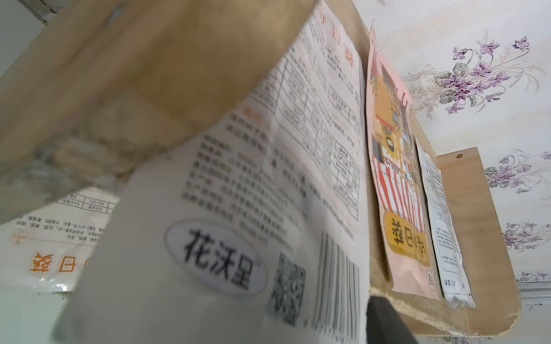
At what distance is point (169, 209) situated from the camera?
68mm

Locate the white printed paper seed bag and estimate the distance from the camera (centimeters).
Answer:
[235,201], 8.0 centimeters

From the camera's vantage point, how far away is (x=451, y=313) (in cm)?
26.5

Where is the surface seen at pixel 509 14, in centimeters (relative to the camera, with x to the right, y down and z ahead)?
(30.0, -18.9, 34.6)

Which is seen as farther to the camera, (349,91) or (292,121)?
(349,91)

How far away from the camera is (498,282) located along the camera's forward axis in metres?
0.309

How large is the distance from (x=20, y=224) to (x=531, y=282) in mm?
1041

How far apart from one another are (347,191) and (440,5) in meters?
0.351

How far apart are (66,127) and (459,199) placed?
406 millimetres

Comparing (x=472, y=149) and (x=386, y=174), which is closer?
(x=386, y=174)

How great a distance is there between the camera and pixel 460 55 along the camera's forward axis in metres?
0.401

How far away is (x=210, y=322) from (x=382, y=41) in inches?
17.07

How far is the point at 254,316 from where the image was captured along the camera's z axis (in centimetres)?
8.0

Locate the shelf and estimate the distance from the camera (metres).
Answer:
(159, 36), 0.040 metres

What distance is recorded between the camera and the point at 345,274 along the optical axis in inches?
4.79

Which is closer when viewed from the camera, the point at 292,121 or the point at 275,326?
the point at 275,326

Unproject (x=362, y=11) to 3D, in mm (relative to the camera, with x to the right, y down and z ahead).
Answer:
(119, -205, 386)

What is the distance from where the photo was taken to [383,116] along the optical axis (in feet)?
0.721

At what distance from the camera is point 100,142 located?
0.056 meters
